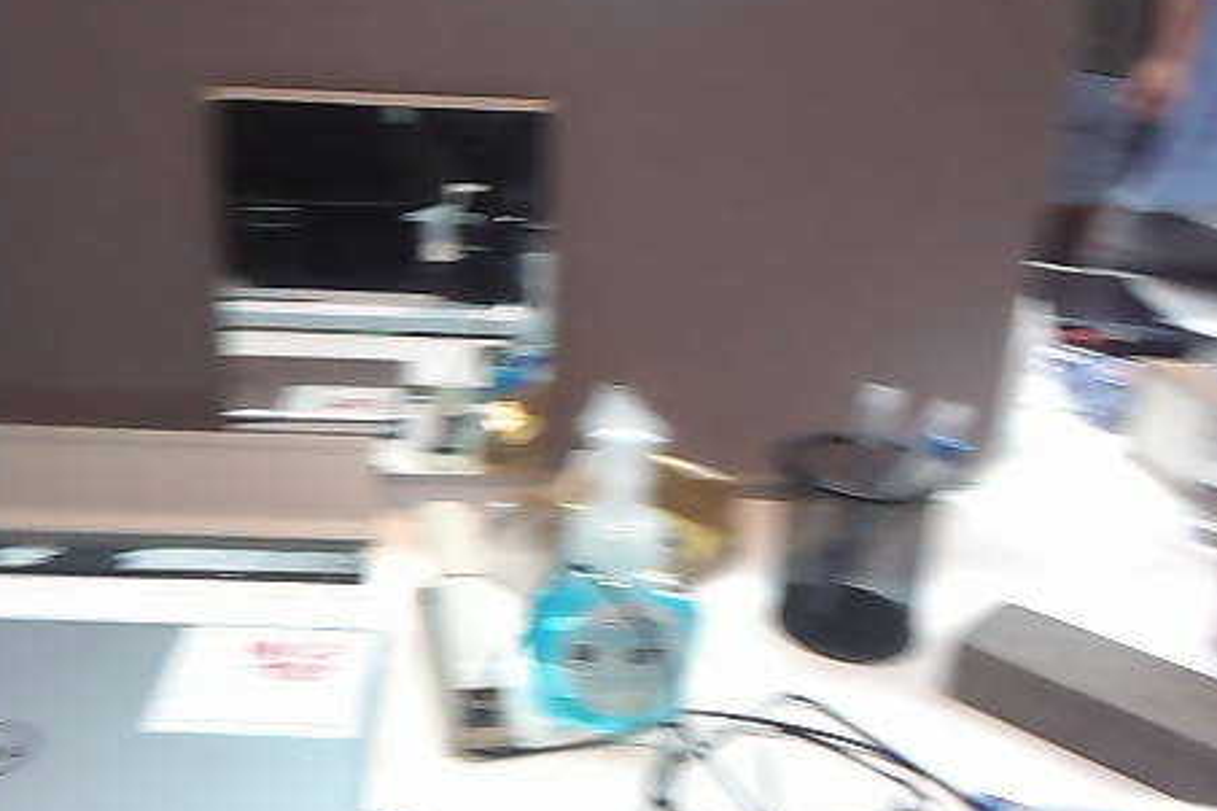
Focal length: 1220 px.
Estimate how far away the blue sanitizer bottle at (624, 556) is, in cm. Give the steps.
True size ≈ 15.3 cm
Endpoints: (593, 729), (650, 413)
Size in pixels = √((650 - 593)² + (729 - 413)²) = 321 px
Depth = focal length × true size / size in pixels = 1220 × 15.3 / 321 = 58.1 cm
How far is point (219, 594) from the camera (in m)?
0.685
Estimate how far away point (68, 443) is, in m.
0.759
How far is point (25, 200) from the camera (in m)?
0.737
